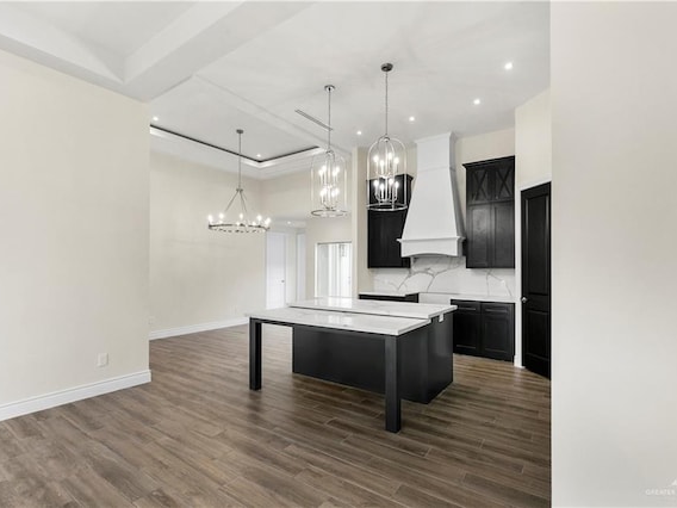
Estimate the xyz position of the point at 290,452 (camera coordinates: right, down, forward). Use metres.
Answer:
(-0.34, 1.38, 2.42)

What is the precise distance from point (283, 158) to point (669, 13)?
626 cm

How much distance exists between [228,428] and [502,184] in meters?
4.69

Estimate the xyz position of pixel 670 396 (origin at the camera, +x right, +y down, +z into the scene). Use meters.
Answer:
(1.19, 0.51, 1.27)

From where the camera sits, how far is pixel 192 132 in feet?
18.7

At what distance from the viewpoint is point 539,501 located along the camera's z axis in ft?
6.34

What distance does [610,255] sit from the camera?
1.37 meters

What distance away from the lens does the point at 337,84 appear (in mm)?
4039

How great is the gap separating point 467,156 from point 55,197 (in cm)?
549

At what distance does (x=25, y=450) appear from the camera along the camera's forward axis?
96.0 inches

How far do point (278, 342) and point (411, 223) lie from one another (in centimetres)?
302

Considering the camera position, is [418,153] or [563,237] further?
[418,153]

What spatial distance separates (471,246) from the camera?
5428 mm

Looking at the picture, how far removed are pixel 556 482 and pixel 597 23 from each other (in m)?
1.90

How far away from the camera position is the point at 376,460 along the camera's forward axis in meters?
2.32

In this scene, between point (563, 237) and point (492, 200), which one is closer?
point (563, 237)

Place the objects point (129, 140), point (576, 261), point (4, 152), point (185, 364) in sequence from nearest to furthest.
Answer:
point (576, 261) → point (4, 152) → point (129, 140) → point (185, 364)

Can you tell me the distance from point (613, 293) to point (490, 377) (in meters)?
3.17

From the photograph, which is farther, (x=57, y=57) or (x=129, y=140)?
(x=129, y=140)

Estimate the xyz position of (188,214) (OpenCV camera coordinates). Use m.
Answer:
(-2.95, -0.79, 6.81)

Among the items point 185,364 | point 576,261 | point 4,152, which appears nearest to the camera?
point 576,261

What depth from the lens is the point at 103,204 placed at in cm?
361

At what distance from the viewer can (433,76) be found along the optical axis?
12.7 feet
